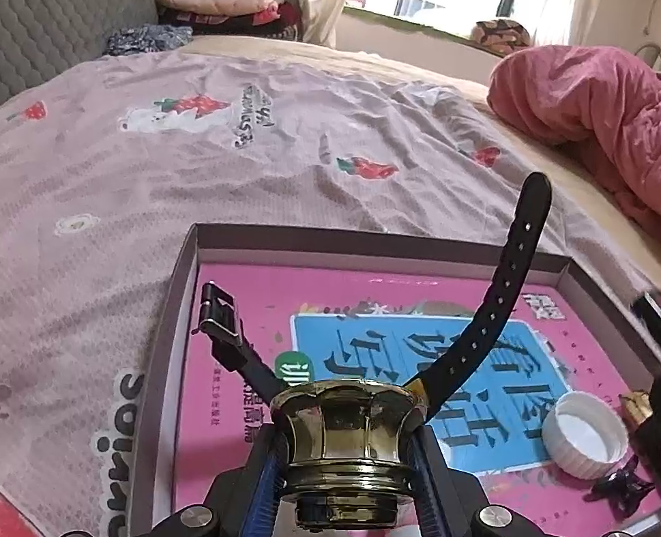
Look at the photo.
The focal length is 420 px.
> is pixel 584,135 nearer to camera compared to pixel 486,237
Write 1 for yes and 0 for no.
0
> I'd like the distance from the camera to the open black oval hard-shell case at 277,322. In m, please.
not in this picture
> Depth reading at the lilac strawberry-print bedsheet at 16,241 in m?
approximately 0.248m
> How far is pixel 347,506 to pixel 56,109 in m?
approximately 0.625m
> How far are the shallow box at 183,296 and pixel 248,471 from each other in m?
approximately 0.151m
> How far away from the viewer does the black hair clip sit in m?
approximately 0.155m
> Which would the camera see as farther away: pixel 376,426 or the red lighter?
red lighter not found
